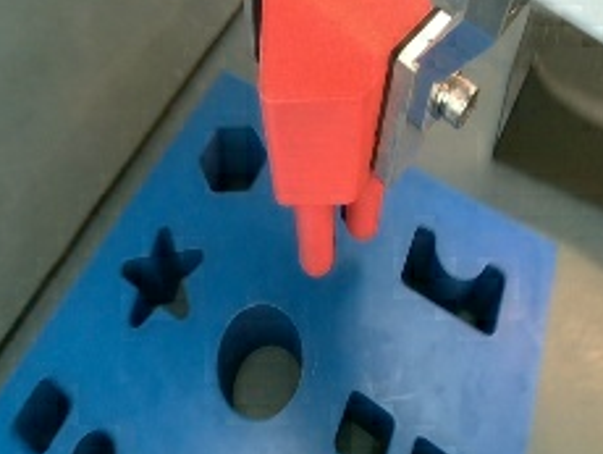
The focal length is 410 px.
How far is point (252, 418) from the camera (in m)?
0.230
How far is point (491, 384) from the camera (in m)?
0.192
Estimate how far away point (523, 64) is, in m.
0.292
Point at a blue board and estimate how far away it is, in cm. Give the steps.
Pixel: (426, 337)
Endpoints: (72, 292), (549, 292)
Size in the image = 549 - 72 = 477 px
Actual size ≈ 25.2 cm
Depth = focal length · actual size / size in the image = 410 · 25.2 / 477 = 21.7 cm
